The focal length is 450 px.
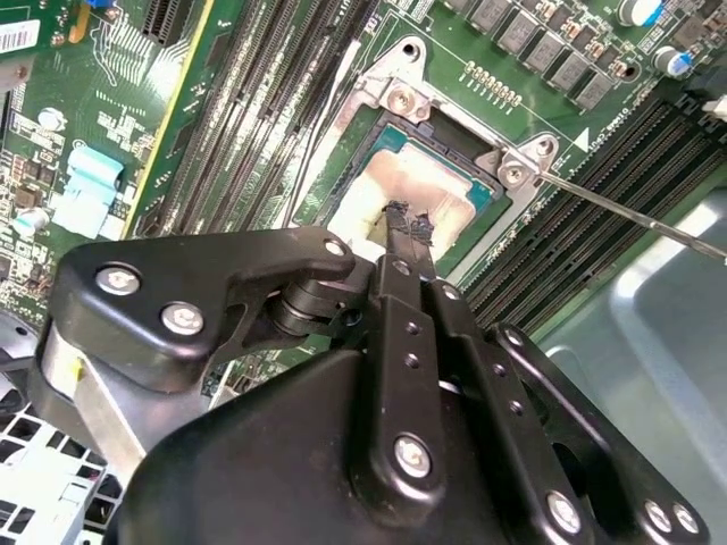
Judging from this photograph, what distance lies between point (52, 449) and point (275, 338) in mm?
206

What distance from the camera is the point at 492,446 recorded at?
0.250ft

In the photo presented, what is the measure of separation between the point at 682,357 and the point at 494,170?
88 millimetres

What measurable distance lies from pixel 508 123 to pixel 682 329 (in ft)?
0.303

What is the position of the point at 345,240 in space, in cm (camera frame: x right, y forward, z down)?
(-0.6, 16.7, -1.1)

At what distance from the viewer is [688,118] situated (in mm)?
143

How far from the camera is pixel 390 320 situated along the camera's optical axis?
0.092 m

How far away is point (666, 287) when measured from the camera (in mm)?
165

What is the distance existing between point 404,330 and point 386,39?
3.69 inches

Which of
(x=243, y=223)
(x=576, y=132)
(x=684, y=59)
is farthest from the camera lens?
(x=243, y=223)

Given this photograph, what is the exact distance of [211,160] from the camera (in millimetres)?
157

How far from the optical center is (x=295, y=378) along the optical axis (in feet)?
0.247

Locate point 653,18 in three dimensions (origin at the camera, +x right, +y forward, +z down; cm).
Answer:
(8.1, 12.4, -7.0)

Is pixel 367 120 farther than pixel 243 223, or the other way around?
pixel 243 223

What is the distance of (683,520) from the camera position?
8.2 cm

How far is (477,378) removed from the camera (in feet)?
0.294

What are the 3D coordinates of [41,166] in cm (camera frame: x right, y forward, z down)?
(-11.8, 16.4, -3.8)

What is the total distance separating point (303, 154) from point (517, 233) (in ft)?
0.281

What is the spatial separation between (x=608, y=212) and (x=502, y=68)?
68mm

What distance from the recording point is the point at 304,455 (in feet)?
0.204

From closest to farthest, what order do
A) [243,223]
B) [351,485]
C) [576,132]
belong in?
1. [351,485]
2. [576,132]
3. [243,223]

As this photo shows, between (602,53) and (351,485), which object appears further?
(602,53)

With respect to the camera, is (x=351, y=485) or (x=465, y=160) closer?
(x=351, y=485)
